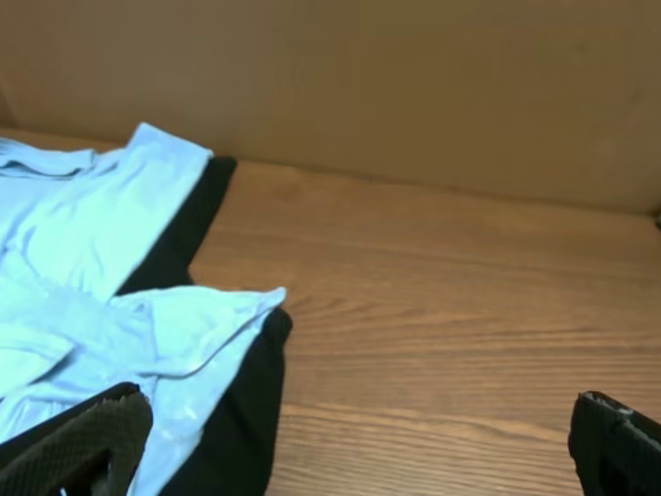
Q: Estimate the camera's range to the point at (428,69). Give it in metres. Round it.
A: 0.53 m or so.
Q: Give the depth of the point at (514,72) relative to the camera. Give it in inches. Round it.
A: 21 in.
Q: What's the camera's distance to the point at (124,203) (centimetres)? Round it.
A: I'd estimate 50 cm.
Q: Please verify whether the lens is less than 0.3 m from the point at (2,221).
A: No
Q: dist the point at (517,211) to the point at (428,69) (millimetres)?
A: approx 238 mm
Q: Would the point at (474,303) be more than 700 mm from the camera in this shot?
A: No
